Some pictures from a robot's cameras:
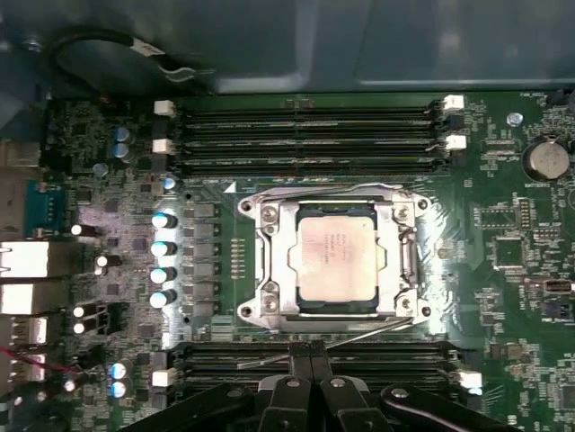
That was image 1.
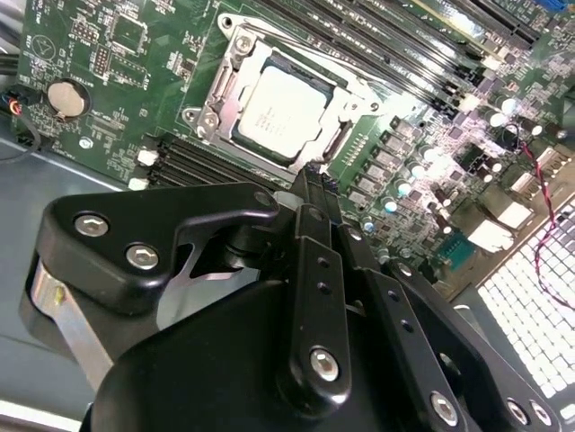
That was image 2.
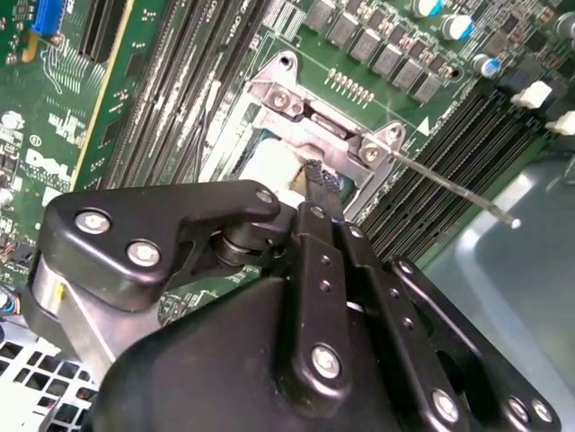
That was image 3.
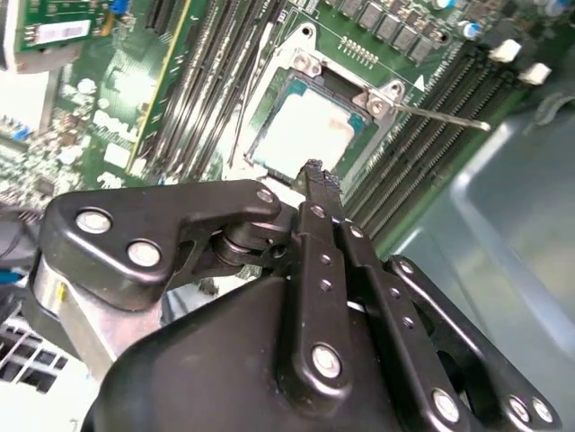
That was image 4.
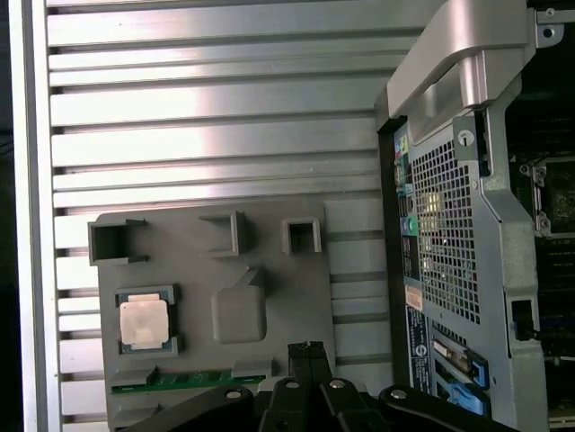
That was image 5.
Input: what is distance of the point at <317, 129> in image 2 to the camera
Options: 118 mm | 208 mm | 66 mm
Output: 208 mm
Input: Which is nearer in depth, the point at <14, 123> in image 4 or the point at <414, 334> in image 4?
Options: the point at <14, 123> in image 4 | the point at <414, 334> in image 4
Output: the point at <414, 334> in image 4
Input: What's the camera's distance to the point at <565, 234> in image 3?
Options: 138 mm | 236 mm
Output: 138 mm
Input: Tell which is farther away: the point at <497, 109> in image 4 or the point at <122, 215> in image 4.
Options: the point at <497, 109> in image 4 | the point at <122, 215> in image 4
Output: the point at <497, 109> in image 4
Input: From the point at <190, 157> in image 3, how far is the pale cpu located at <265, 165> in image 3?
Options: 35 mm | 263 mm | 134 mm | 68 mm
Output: 35 mm
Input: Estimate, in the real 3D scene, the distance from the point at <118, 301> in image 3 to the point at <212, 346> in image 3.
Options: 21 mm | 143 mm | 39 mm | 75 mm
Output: 21 mm
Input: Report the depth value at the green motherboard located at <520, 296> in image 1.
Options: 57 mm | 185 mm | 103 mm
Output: 185 mm
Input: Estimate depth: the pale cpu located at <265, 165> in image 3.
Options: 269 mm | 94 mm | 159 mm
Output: 159 mm
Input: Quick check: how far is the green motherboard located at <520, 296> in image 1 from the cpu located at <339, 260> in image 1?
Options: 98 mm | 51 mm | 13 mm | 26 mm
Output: 98 mm
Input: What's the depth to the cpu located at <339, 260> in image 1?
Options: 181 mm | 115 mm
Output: 181 mm
